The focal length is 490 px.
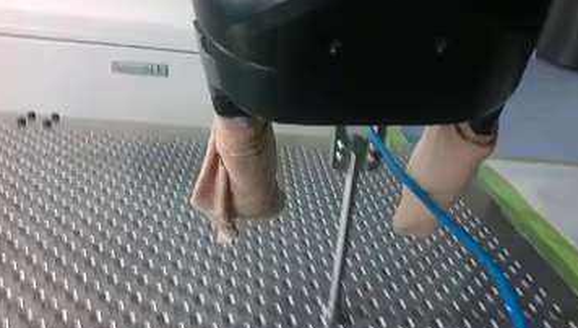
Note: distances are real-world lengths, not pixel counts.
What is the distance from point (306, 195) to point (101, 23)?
0.909 m

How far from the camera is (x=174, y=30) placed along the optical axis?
1249 millimetres

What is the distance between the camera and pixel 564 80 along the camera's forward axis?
104.2cm

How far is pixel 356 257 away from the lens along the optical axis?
1.331ft

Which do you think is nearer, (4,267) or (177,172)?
(4,267)

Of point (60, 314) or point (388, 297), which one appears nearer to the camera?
point (60, 314)

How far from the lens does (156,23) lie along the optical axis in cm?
129.0

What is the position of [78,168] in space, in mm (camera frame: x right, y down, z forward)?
(-214, 4, 517)

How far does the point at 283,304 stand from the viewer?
0.336 metres

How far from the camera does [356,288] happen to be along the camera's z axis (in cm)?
36.1

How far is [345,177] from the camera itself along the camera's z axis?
1.854ft

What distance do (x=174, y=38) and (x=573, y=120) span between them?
0.855 m

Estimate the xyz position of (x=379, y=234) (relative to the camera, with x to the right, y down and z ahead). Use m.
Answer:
(0.081, 0.064, 0.441)

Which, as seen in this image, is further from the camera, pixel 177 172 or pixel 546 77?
pixel 546 77

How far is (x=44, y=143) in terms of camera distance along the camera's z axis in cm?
56.9

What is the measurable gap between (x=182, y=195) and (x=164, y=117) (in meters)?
0.678

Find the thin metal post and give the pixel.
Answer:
[340,236]

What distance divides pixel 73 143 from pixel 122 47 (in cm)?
55.7
